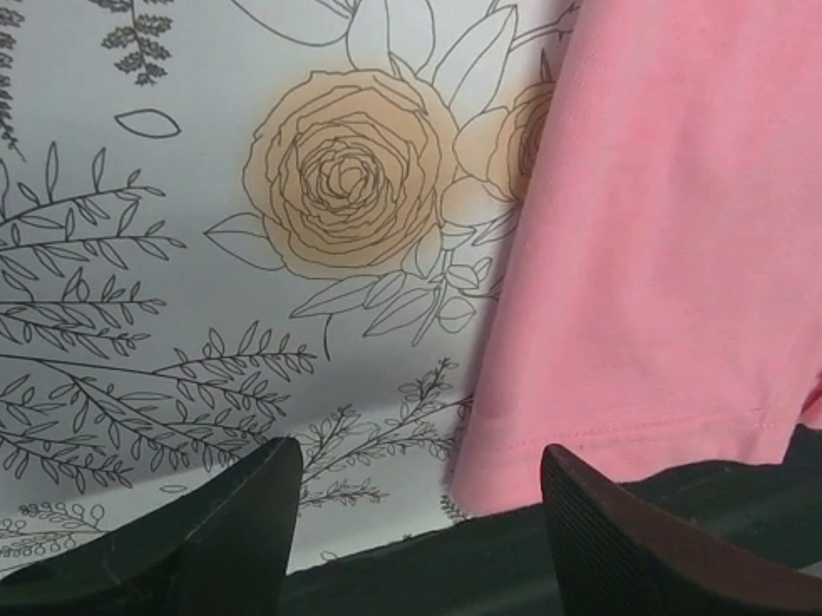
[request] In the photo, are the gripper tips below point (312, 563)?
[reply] no
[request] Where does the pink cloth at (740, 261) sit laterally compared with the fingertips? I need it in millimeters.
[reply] 82 millimeters right
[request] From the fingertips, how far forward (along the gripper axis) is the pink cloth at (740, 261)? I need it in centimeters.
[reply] 4.7 centimeters
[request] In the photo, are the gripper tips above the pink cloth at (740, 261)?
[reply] no
